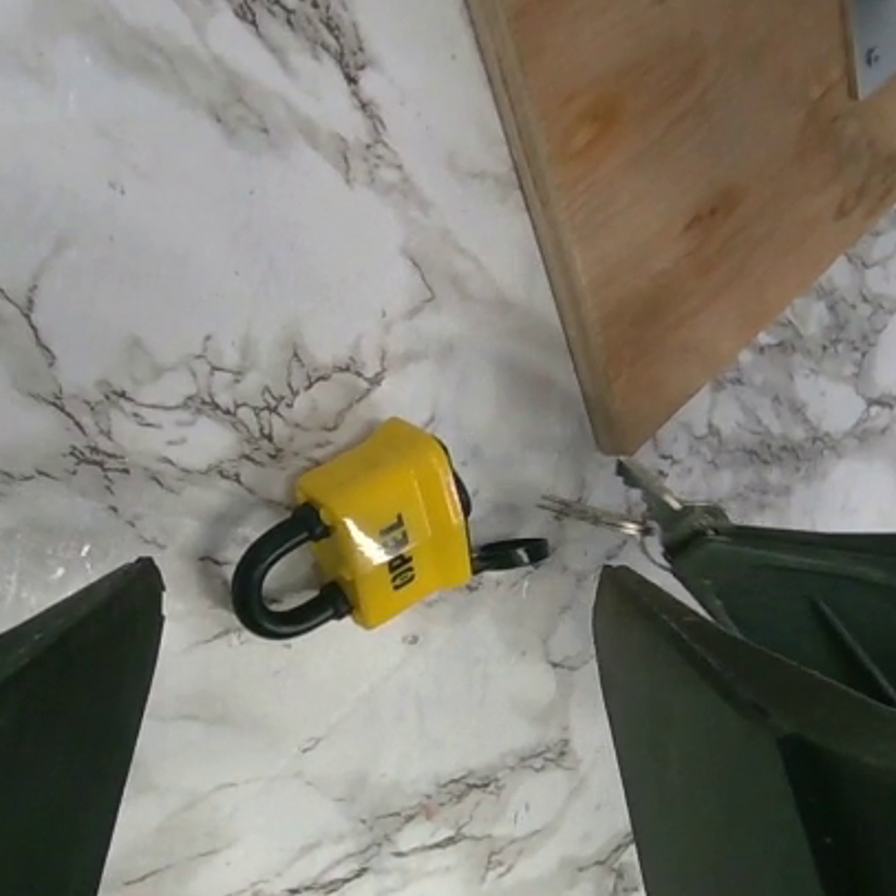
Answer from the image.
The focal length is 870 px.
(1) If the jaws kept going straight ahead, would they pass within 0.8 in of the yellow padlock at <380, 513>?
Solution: No.
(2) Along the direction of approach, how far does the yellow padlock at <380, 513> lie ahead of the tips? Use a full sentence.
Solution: The forward distance from the fingertips along the gripper's axis to the yellow padlock at <380, 513> is 5.2 cm.
